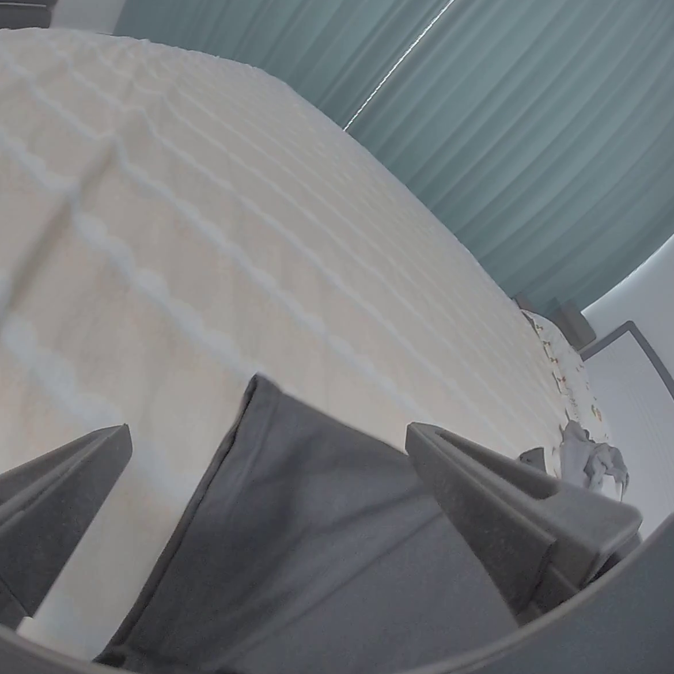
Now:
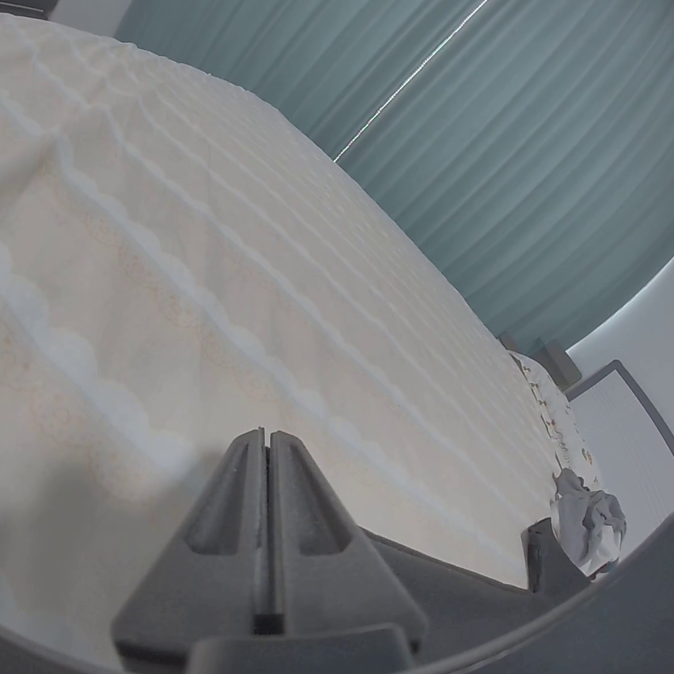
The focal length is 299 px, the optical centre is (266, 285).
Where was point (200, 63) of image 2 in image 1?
[205, 42]
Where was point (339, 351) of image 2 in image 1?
[337, 290]
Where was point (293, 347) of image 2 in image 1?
[300, 284]
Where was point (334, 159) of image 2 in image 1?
[344, 128]
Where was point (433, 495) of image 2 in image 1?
[419, 405]
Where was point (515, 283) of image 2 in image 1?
[528, 244]
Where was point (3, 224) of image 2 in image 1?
[93, 205]
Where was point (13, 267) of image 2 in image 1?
[107, 231]
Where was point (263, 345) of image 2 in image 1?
[278, 281]
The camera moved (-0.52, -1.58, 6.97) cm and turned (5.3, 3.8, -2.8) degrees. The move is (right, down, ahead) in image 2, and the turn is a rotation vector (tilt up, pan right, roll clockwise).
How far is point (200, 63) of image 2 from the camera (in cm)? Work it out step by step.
In image 1: (205, 42)
Lens distortion: too large to triangulate
Depth ≈ 146.2 cm
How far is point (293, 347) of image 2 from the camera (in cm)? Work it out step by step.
In image 1: (300, 284)
Lens distortion: small
With the camera's turn undone = (300, 284) rotated by (-5.3, -3.8, 2.8) degrees = (279, 313)
Shift in y = 313 - 347 = -34 px
Pixels from centre = 313 - 285 = 28 px
Depth = (focal length * move down - pixels from centre * move ahead) / shift = (299 * (-1.58) - 28 * 6.97) / (-34) = (-472.42 - 195.16) / (-34) = -667.58 / (-34) = 19.6 cm
